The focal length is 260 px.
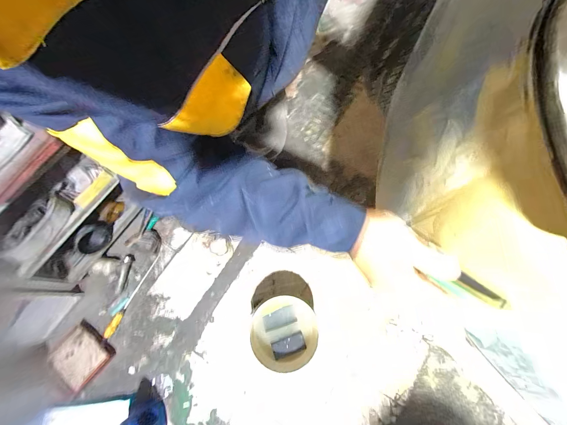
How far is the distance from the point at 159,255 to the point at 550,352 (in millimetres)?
1360

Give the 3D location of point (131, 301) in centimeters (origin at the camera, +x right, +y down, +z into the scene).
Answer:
(-72.2, 42.5, 122.8)

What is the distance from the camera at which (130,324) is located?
1204mm

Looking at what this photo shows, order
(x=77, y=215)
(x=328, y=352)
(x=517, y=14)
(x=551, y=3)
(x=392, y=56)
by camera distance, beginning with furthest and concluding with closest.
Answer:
(x=328, y=352) → (x=77, y=215) → (x=392, y=56) → (x=517, y=14) → (x=551, y=3)

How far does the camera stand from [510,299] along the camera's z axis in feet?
0.811

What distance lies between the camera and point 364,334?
1234 mm

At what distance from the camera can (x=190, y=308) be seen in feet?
4.041

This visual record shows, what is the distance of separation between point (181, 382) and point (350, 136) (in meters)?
1.577

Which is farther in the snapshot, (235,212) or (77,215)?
(77,215)

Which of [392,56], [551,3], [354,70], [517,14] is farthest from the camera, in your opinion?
[354,70]

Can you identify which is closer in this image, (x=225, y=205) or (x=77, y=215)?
(x=225, y=205)

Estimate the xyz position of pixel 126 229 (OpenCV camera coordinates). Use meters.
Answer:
(-0.781, 0.082, 1.286)

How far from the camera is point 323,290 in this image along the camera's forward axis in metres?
1.240

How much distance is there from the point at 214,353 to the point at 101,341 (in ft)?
1.736

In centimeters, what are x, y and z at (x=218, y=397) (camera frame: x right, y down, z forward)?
(-28.5, 81.2, 113.2)

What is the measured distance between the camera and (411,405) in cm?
111.5

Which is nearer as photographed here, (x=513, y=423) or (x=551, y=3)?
(x=551, y=3)

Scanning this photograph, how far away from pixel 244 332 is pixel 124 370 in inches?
21.61

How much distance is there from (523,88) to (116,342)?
152.5 cm

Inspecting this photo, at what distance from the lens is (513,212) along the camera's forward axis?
0.226m

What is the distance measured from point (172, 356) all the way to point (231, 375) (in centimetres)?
27.9

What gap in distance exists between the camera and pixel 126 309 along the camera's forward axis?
1.222 metres

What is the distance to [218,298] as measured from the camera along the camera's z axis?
49.11 inches
